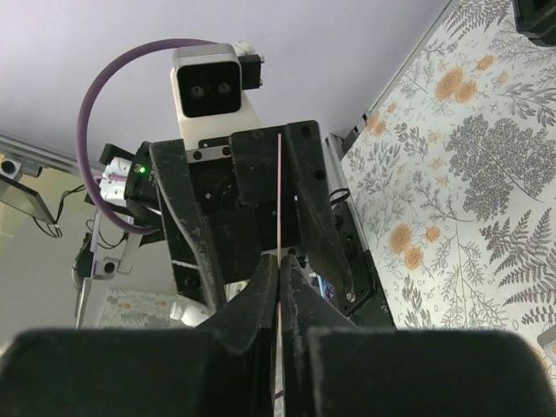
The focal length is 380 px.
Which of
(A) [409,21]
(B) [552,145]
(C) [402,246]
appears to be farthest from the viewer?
(A) [409,21]

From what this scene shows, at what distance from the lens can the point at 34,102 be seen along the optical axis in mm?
714

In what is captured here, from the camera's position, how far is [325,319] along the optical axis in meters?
0.081

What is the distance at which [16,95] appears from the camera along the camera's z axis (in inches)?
27.61

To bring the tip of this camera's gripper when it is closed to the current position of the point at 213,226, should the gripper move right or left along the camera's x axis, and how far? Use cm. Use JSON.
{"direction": "left", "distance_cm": 4.4}

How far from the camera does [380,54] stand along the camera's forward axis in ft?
2.289

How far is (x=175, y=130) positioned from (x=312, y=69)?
296 mm

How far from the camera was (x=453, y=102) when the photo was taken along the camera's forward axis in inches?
19.20

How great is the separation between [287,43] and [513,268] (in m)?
0.523

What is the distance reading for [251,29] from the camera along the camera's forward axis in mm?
653

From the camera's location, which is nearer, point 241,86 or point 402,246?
point 241,86

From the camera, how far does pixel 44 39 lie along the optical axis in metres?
0.639

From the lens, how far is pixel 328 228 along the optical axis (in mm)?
211

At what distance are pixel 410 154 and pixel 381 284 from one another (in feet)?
0.619

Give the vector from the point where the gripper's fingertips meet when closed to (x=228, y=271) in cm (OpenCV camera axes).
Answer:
(-3.4, 2.1, 9.8)

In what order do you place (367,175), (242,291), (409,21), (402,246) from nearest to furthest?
(242,291) < (402,246) < (367,175) < (409,21)

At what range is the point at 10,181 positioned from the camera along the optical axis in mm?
764

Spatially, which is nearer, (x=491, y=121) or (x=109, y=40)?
(x=491, y=121)

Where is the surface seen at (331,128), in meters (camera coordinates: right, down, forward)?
(0.113, -0.170, 0.796)

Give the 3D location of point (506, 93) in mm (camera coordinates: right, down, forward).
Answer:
(254, -128, 411)

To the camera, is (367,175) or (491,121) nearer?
(491,121)

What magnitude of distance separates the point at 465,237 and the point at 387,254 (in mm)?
123

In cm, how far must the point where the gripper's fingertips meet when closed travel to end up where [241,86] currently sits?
15.2

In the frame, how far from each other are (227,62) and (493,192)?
0.994 feet

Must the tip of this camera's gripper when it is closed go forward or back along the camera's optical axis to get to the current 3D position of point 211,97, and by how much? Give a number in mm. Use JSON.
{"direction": "forward", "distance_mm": 106}

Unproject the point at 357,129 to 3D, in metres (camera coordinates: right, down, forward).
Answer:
(0.161, -0.159, 0.759)

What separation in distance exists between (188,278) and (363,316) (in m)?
0.339
